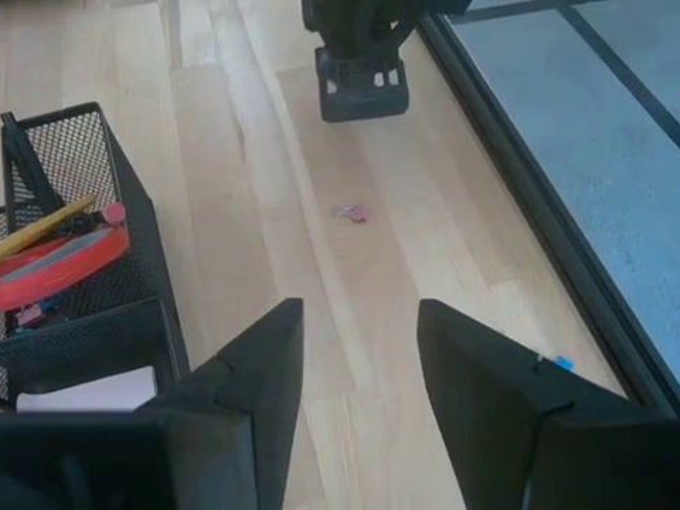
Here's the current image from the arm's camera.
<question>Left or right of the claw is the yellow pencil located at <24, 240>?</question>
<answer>Left.</answer>
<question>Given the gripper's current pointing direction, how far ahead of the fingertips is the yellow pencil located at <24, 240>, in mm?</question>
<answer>About 82 millimetres.</answer>
